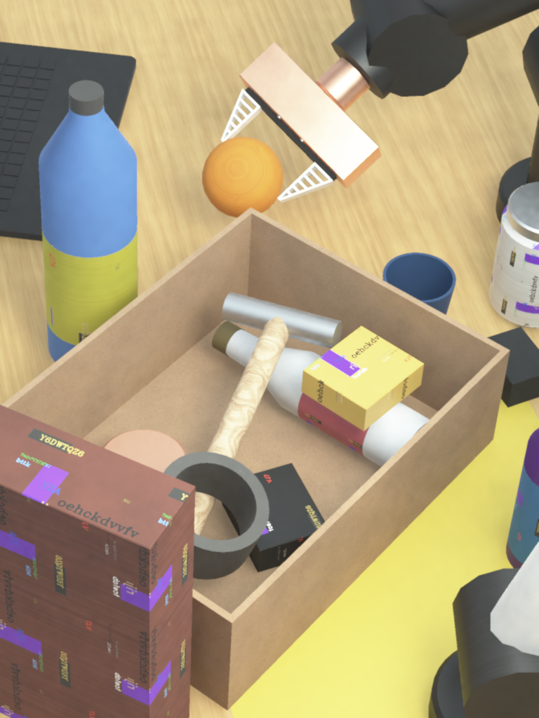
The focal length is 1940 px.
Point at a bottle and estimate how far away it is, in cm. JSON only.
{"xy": [87, 221], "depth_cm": 173.4}
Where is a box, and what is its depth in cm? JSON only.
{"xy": [519, 367], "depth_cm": 186.2}
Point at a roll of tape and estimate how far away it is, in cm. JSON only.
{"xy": [236, 497], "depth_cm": 168.6}
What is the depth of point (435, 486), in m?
1.768
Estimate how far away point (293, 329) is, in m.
1.795
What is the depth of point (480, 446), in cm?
181.9
